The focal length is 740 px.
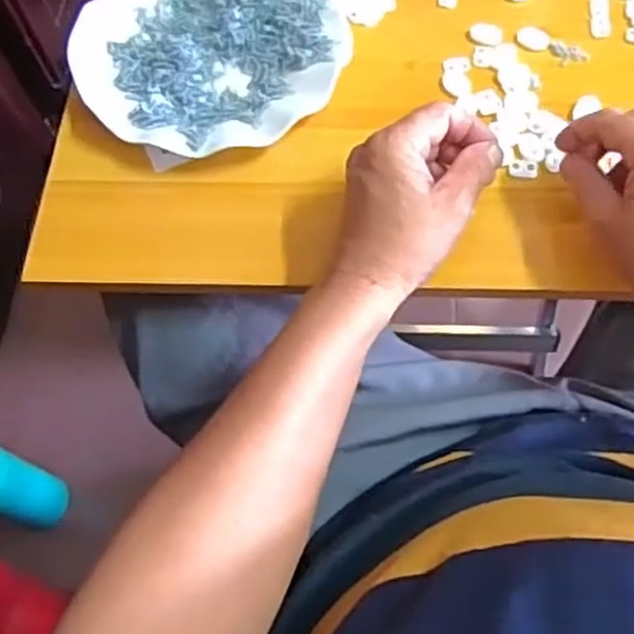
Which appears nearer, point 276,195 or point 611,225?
point 611,225

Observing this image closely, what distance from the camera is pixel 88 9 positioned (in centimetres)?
53.2

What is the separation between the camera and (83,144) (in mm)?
510

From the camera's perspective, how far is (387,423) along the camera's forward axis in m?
0.473

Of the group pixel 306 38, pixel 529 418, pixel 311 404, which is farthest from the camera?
pixel 306 38

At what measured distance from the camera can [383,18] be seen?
54.2 cm

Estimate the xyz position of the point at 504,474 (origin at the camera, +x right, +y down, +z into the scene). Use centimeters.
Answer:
(10.9, 9.0, 42.3)

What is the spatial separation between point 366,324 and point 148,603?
16.6 centimetres

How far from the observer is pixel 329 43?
1.669 ft

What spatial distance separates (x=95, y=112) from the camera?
493mm

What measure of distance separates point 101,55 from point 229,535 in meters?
0.348

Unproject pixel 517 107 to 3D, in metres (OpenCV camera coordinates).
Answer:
(0.141, -0.147, 0.498)

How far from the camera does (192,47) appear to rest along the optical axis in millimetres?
527

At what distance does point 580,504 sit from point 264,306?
0.819 ft

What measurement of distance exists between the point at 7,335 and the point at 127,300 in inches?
21.33

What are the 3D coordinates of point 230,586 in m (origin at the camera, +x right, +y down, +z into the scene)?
(-0.036, 0.119, 0.342)

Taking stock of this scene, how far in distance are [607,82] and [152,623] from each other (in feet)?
1.452

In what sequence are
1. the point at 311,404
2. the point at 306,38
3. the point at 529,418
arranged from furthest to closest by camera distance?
1. the point at 306,38
2. the point at 529,418
3. the point at 311,404

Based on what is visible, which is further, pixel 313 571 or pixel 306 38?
pixel 306 38

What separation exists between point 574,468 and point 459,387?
0.099 metres

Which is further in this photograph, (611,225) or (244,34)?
(244,34)

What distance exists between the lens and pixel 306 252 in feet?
1.522

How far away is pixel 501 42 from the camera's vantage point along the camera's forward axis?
521 mm
